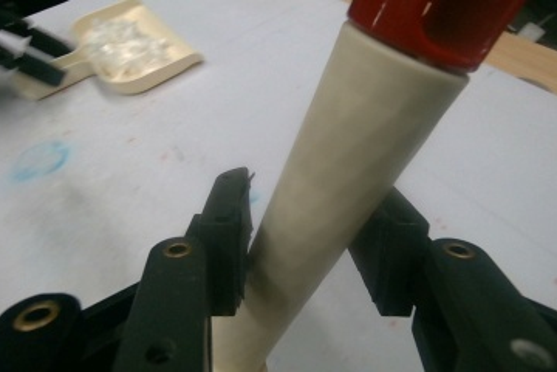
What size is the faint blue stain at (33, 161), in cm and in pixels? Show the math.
Real span ≈ 5.2 cm
Edges: (13, 169), (69, 150)
Apparent span = sqrt((69 - 13)^2 + (169 - 150)^2) = 59 px
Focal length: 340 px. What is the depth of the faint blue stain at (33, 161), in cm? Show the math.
Distance = focal length * real span / apparent span = 340 * 5.2 / 59 = 30.0 cm
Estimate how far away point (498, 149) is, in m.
0.273
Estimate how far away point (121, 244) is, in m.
0.253
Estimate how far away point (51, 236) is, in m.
0.262
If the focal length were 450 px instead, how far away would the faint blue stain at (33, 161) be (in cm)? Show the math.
Distance = focal length * real span / apparent span = 450 * 5.2 / 59 = 39.7 cm
